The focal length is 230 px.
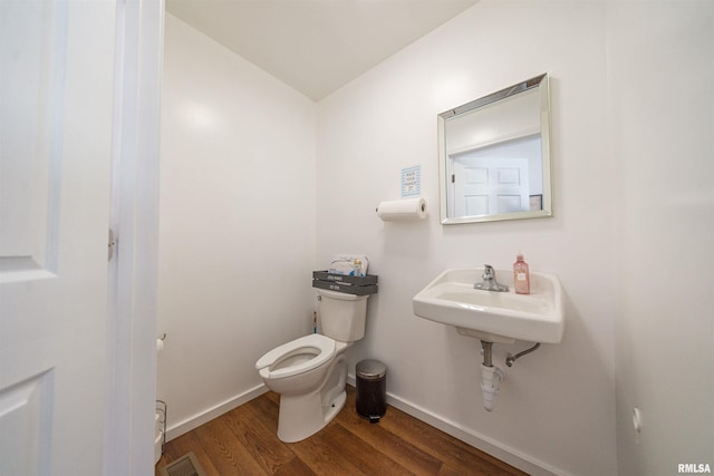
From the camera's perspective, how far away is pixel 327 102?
1955 mm

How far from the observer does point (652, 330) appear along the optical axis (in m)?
0.64

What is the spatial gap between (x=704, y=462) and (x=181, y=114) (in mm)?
2179

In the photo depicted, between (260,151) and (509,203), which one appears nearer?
(509,203)

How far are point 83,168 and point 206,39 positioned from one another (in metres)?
1.55

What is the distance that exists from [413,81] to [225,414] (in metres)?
2.36

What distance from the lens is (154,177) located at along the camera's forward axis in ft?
1.97

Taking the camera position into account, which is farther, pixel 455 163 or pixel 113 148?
pixel 455 163

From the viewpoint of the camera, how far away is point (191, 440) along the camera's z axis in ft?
4.00

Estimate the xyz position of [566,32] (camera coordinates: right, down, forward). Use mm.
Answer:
(909, -892, 1007)

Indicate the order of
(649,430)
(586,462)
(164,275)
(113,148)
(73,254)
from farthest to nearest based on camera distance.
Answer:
1. (164,275)
2. (586,462)
3. (649,430)
4. (113,148)
5. (73,254)

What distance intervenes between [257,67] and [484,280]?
203 cm

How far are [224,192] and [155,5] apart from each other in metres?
0.98

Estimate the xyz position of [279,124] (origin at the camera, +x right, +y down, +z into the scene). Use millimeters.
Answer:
(-593, -871, 1773)

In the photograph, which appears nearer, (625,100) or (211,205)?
(625,100)

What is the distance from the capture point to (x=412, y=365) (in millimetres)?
1419

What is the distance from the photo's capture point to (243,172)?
156cm

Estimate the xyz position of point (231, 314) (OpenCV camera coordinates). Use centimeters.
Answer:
(-80, 49, 149)

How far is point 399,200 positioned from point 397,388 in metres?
1.19

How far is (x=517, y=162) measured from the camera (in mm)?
1119

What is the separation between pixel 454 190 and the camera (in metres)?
1.29

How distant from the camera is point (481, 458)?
3.68 ft

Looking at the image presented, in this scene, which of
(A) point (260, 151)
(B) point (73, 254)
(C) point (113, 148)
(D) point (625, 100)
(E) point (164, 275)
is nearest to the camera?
(B) point (73, 254)
